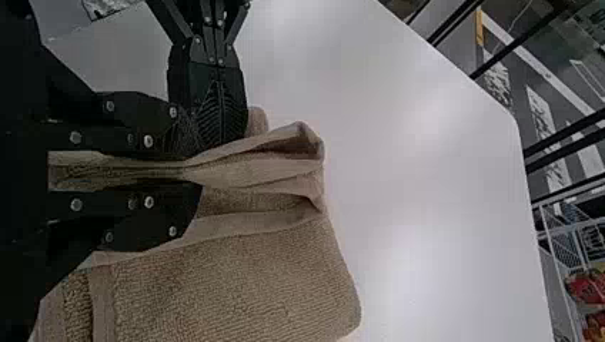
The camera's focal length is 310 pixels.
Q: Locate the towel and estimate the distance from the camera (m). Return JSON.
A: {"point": [243, 284], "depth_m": 0.21}
